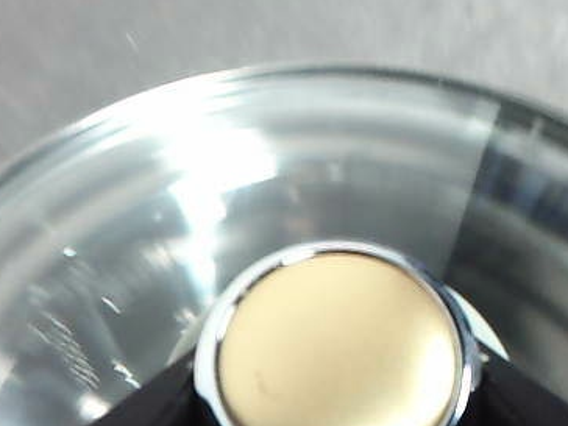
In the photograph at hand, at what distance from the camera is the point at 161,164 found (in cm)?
22.2

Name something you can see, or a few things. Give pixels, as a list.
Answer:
- clear lid [110,250]

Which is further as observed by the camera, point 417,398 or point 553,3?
point 553,3

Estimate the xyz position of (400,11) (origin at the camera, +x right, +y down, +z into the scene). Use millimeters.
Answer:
(80, -140, 487)

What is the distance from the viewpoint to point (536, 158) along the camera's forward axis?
0.20 m

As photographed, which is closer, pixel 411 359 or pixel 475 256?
pixel 411 359

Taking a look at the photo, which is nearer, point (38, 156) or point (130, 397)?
point (130, 397)

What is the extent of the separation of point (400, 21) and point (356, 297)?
0.41 meters

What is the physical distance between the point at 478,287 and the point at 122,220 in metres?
0.11

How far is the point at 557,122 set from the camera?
0.669 ft

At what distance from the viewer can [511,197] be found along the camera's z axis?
20.6 cm

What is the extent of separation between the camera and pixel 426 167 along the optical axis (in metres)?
0.22

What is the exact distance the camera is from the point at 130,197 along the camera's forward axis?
21.7 centimetres

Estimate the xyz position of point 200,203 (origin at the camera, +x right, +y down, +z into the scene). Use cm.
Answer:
(-2.5, -0.3, 21.9)

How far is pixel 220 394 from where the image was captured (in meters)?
0.10

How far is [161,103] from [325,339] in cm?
14.2

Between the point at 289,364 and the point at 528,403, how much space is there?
0.114 ft

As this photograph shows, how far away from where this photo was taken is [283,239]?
216mm
